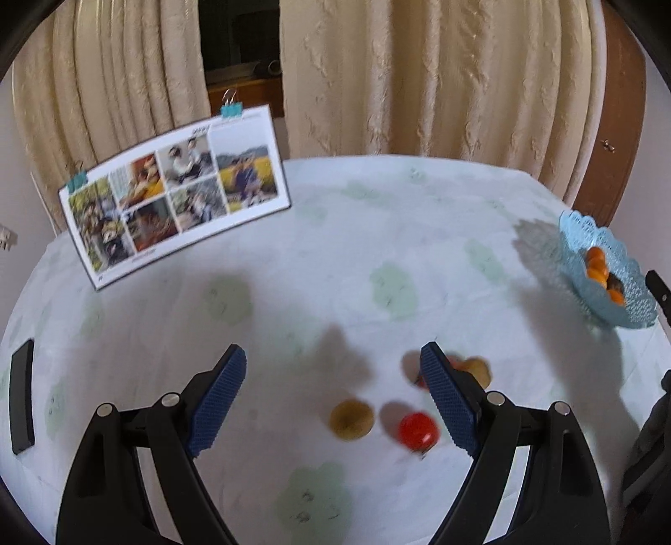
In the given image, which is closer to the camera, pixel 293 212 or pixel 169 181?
pixel 169 181

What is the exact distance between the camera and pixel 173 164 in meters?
0.235

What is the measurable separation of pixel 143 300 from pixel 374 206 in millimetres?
304

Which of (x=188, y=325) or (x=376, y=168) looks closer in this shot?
(x=188, y=325)

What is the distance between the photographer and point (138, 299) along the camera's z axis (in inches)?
8.75

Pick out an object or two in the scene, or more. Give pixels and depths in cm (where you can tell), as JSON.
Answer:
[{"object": "table", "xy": [335, 252], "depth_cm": 26.8}, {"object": "red fruit", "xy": [418, 429], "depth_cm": 12.6}, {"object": "blue basket", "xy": [629, 310]}, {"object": "brownish-yellow fruit", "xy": [351, 420], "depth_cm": 13.4}]

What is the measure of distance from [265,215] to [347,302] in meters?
0.171

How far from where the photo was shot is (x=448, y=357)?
0.593 ft

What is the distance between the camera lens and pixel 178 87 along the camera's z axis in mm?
358

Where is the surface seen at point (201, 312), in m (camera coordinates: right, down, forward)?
(-0.120, 0.033, 0.213)

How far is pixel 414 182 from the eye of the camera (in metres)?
0.383

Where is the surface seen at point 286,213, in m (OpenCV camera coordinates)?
(-0.059, -0.081, 0.322)

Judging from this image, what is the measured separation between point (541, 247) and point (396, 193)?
0.766 ft

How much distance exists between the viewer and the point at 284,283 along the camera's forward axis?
238 mm

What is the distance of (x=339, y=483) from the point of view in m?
0.120

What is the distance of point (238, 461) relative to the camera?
5.03 inches

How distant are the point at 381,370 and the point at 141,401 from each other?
196mm

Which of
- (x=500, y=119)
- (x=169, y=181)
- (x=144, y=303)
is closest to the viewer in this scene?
(x=144, y=303)
